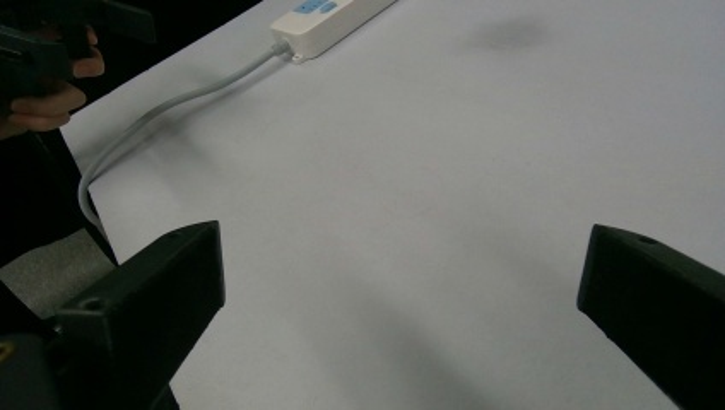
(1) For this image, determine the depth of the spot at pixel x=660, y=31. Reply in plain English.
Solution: The spot at pixel x=660, y=31 is at a depth of 0.245 m.
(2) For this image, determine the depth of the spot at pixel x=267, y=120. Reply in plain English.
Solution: The spot at pixel x=267, y=120 is at a depth of 0.330 m.
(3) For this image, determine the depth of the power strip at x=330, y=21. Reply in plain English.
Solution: The power strip at x=330, y=21 is at a depth of 0.369 m.
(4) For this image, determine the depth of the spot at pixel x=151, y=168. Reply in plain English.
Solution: The spot at pixel x=151, y=168 is at a depth of 0.341 m.
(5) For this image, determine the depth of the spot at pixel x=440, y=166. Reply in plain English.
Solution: The spot at pixel x=440, y=166 is at a depth of 0.233 m.
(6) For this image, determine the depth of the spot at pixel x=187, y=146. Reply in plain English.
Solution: The spot at pixel x=187, y=146 is at a depth of 0.346 m.
